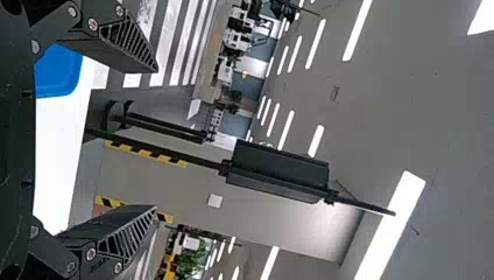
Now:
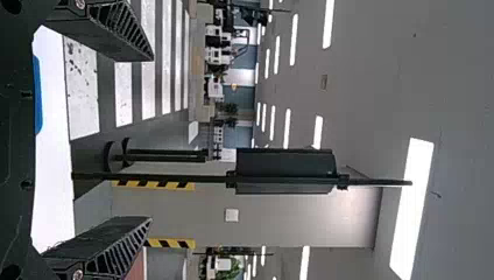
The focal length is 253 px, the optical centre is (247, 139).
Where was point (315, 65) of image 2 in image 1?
[329, 75]
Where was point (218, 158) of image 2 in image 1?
[211, 140]
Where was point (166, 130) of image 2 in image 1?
[168, 101]
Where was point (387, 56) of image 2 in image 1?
[403, 86]
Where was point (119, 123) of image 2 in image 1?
[126, 84]
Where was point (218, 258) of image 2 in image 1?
[188, 236]
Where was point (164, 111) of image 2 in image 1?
[172, 82]
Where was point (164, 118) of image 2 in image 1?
[170, 89]
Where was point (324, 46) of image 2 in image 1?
[344, 58]
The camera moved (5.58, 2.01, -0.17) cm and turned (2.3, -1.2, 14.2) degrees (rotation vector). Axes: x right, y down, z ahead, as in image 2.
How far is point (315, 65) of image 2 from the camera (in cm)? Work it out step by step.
Same point in image 1: (329, 75)
Lens distortion: small
With the camera's turn undone = (329, 75) rotated by (-2.3, 1.2, -14.2) degrees = (317, 67)
Shift in x = 317 − 315 = 2 px, too small to triangulate
Depth by eye ≈ 485.8 cm
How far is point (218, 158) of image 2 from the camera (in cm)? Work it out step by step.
Same point in image 1: (211, 140)
Lens distortion: small
With the camera's turn undone = (211, 140) rotated by (-2.3, 1.2, -14.2) degrees = (219, 158)
Shift in x = 219 − 218 = 1 px, too small to triangulate
Depth by eye ≈ 1129.6 cm
